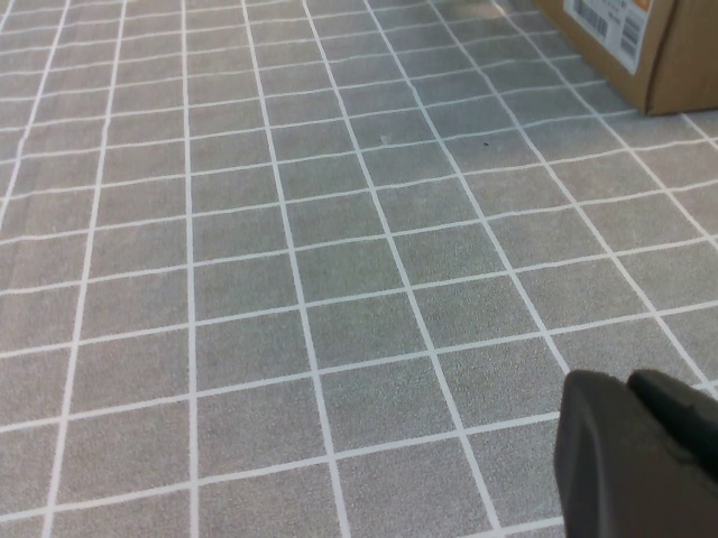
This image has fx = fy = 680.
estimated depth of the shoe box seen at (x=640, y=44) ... 0.384 m
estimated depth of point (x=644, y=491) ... 0.071 m
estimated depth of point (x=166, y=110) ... 0.434 m
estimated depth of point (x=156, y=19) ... 0.539 m
